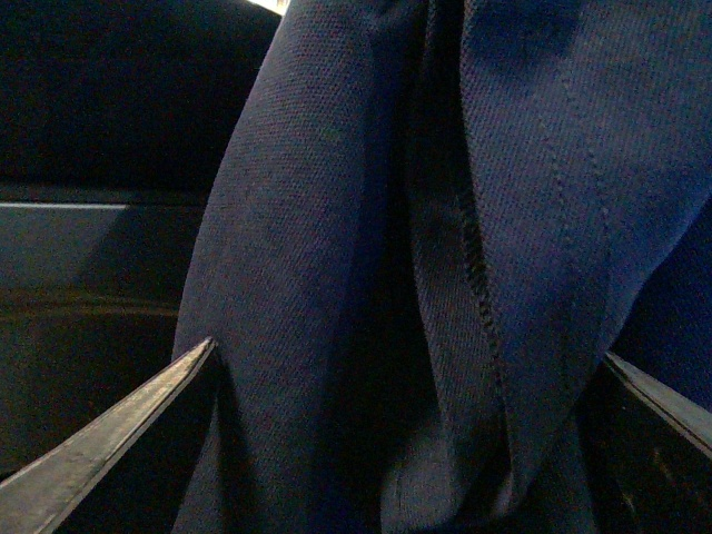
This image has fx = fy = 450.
> what is distance of point 498,348 to the camera
Measure in cm. Round it.
7
> Calculate the distance from point 350,384 to point 375,514. Measure in cm. Round it.
3
> In the actual world, point 408,190 is how far from point 625,72, in cm? Round it.
4
> How far into the scene is point 375,514, counting from the camera, in cm? Round it.
10
> Tell me the distance from the viewpoint to point 466,508. Measure in cm. Round it.
9
